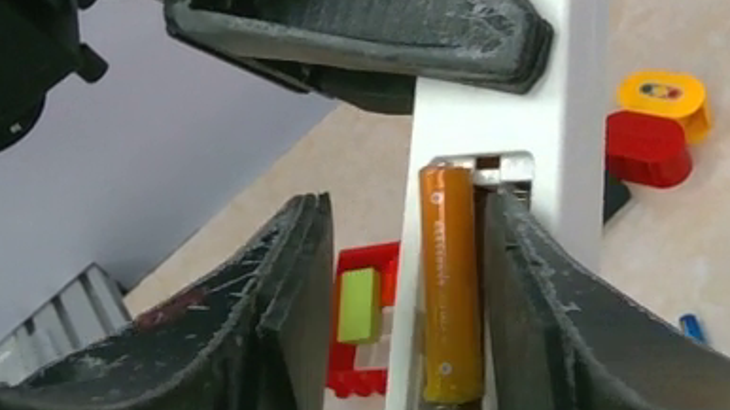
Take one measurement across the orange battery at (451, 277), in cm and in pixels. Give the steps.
Real size ≈ 4.2 cm
Opposite edges: (450, 167), (453, 403)
Size in pixels = √((453 - 450)² + (403 - 167)²) = 236 px
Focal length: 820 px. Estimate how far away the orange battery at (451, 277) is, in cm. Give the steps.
Distance from the camera = focal length · real size / size in pixels = 820 · 4.2 / 236 = 14.6 cm
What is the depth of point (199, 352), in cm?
7.8
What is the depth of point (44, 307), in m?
0.73
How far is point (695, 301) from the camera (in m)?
0.50
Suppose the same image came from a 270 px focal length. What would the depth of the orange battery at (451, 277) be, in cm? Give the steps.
Distance from the camera = focal length · real size / size in pixels = 270 · 4.2 / 236 = 4.8 cm
